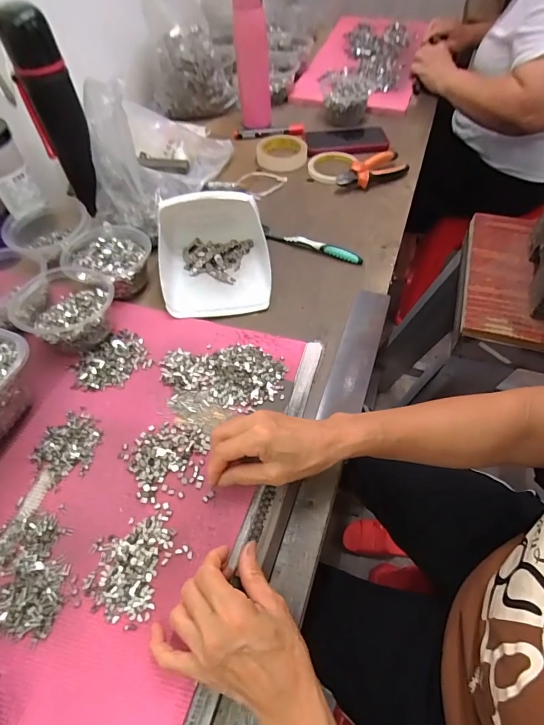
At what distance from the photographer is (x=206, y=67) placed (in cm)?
87.5

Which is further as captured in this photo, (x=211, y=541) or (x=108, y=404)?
(x=108, y=404)

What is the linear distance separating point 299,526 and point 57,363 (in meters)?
0.36

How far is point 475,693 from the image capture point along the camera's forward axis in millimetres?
319

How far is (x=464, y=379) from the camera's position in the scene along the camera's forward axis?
0.66m

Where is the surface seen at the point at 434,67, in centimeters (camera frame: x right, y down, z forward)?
(37.5, -66.8, 97.5)

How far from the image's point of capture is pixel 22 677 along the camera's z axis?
0.31 metres

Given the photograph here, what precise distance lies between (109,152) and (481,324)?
583 mm

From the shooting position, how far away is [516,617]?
0.28 meters

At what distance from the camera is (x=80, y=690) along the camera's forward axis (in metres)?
0.30

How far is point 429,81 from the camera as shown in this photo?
3.247 feet

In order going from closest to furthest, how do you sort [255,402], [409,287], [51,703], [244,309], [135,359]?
[51,703], [255,402], [135,359], [244,309], [409,287]

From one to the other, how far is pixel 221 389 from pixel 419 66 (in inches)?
37.72

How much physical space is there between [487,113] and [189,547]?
3.432 ft

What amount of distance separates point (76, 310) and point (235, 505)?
0.31 meters

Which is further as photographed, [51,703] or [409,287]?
[409,287]

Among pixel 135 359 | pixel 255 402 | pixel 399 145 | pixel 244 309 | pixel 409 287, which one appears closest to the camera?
pixel 255 402

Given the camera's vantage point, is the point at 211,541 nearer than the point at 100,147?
Yes

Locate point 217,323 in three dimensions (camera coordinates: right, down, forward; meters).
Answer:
(-0.072, -0.048, 0.547)

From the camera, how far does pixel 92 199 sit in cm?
69.9

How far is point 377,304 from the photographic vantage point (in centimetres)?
55.7

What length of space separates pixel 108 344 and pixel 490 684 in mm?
521

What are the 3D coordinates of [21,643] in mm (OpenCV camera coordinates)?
(-213, 242, 324)
